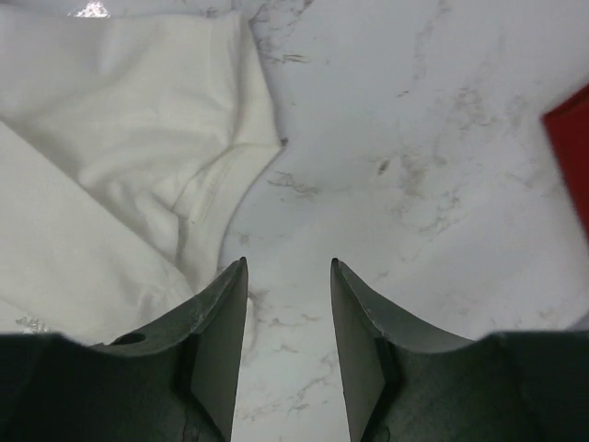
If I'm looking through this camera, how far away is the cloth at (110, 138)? Approximately 23.3 cm.
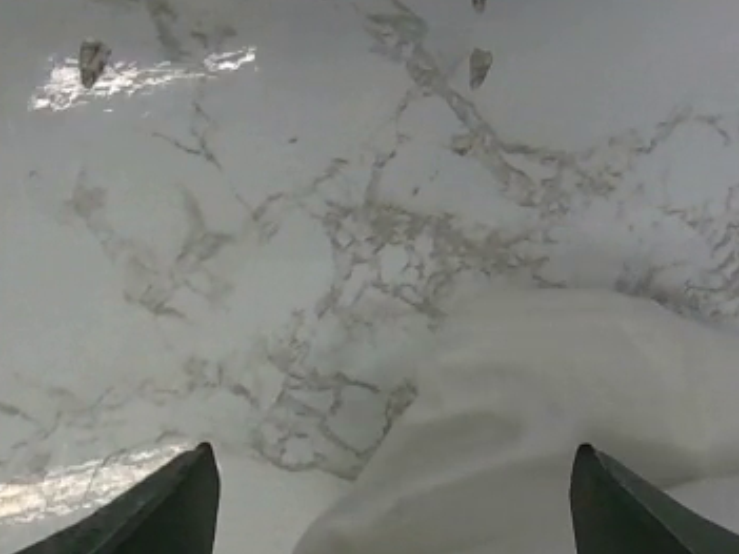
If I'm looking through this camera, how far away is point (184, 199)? Approximately 20.1 cm.
